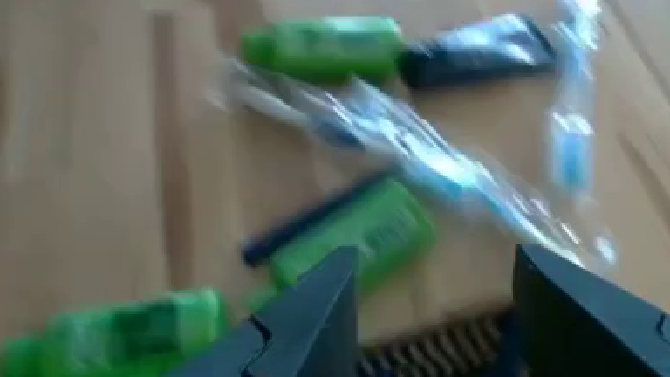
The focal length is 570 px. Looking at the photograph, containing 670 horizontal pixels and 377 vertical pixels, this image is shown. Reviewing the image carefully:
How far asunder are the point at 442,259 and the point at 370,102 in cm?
9.9

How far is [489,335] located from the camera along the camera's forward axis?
0.234m

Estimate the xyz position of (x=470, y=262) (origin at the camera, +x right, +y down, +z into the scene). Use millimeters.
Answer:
(70, 38, 287)

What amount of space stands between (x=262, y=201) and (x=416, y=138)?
0.091 metres

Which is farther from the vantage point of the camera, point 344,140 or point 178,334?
point 344,140

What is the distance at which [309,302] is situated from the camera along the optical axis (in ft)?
0.259

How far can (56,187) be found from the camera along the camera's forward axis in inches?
13.10

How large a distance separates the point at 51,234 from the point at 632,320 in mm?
312

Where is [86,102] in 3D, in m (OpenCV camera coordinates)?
(-0.152, -0.054, 0.361)

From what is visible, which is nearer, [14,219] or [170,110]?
[14,219]

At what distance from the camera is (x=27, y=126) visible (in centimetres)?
35.5

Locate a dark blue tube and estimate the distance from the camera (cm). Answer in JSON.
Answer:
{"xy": [477, 53], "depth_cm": 33.4}

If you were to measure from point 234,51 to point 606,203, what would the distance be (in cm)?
24.7

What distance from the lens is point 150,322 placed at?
26.2 cm

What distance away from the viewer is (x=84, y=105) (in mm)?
360

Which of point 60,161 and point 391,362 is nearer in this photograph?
point 391,362

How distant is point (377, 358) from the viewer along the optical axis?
0.773 ft

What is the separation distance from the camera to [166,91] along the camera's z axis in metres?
0.360
